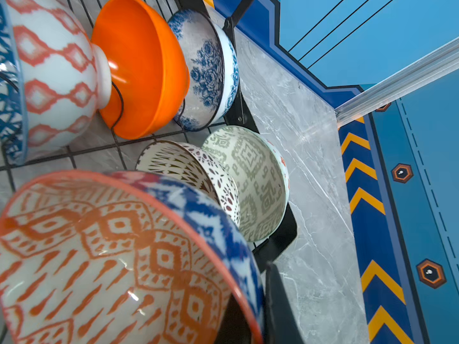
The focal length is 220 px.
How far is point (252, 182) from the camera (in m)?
0.27
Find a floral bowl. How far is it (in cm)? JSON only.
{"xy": [181, 160], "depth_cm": 21.0}
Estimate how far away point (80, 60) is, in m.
0.13
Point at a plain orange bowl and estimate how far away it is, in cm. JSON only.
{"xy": [136, 40], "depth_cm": 19.6}
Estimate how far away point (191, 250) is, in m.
0.12
